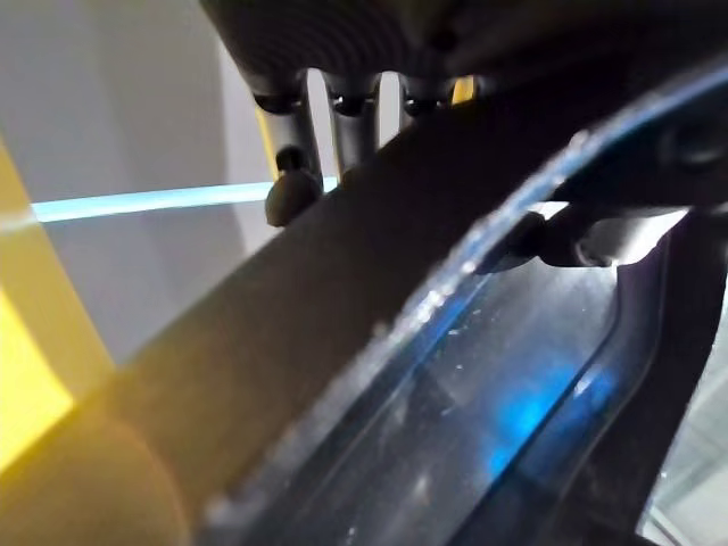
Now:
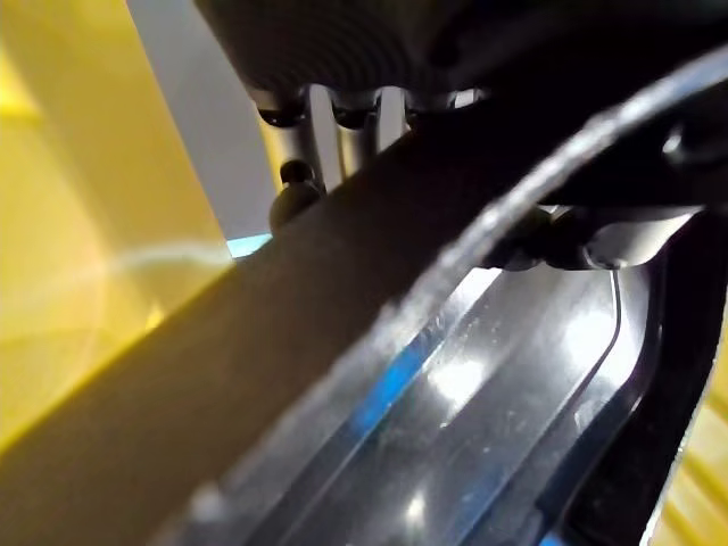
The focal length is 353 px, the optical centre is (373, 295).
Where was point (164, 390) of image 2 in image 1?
on the gripper
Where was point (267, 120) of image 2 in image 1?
on the gripper
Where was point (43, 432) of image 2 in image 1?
on the gripper
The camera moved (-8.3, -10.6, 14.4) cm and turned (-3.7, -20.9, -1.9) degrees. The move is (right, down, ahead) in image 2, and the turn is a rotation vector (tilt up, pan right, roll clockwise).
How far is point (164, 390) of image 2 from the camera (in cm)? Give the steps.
Same point in image 1: it moves with the camera, so can't triangulate
Depth by eye ≈ 4.7 cm
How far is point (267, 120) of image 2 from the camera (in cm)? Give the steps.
Same point in image 1: it moves with the camera, so can't triangulate
Depth by eye ≈ 10.2 cm
